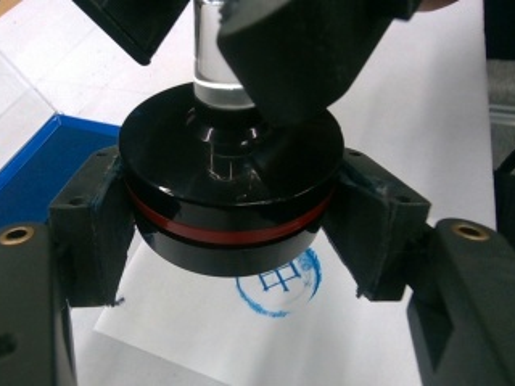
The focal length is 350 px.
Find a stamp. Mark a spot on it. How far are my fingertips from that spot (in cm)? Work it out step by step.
Where the fingertips would meet: pixel (223, 178), depth: about 10.8 cm
Stamp: pixel (277, 291), depth: about 16.4 cm
Ahead = object depth - fingertip depth = 16.4 - 10.8 = 5.6 cm
Right of the fingertips: about 2.8 cm
Down from the fingertips: about 5.1 cm
Straight-line distance = sqrt(ahead^2 + right^2 + down^2) = sqrt(5.6^2 + 2.8^2 + 5.1^2) = 8.1 cm
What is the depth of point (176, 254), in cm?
7.7
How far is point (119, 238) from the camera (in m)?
0.08
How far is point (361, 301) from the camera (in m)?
0.16
